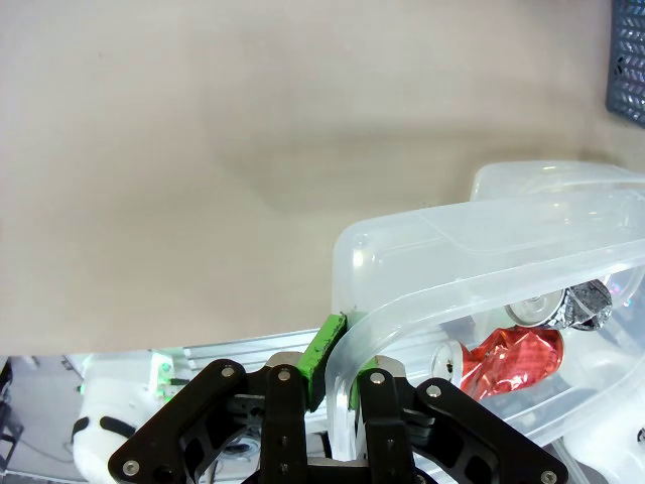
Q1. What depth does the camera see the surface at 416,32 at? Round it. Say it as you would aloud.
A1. Twenty-eight centimetres

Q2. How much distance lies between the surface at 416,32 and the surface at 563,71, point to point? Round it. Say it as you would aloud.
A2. Twenty centimetres

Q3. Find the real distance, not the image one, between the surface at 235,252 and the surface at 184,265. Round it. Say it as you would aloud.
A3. Six centimetres

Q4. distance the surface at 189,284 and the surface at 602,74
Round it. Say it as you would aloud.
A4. Fifty-seven centimetres

